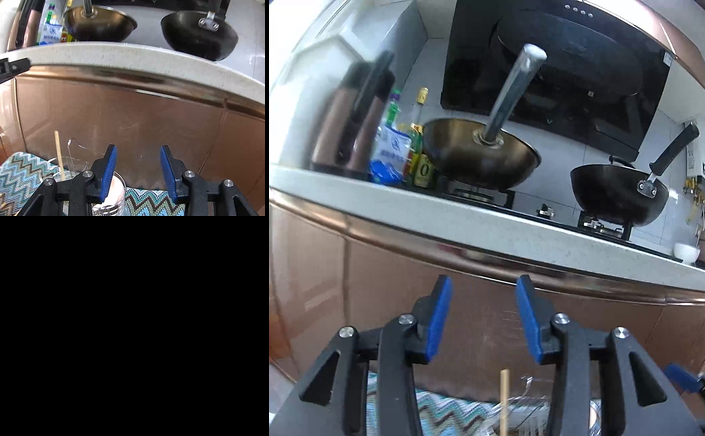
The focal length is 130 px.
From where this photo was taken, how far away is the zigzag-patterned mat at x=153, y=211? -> That's 23.6 centimeters.
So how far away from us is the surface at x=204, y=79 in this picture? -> The camera is 21.5 centimeters from the surface at x=204, y=79.
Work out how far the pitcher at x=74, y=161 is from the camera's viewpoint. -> Estimated at 33.1 centimeters.
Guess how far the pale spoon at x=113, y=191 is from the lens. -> Somewhere near 15.9 centimeters.
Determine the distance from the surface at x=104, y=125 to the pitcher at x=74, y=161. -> Best guess: 16.2 centimeters.
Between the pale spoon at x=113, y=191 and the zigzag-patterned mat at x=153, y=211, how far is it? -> Around 15.9 centimeters, point to point.
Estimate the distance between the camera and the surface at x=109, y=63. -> Maybe 23.5 centimeters.
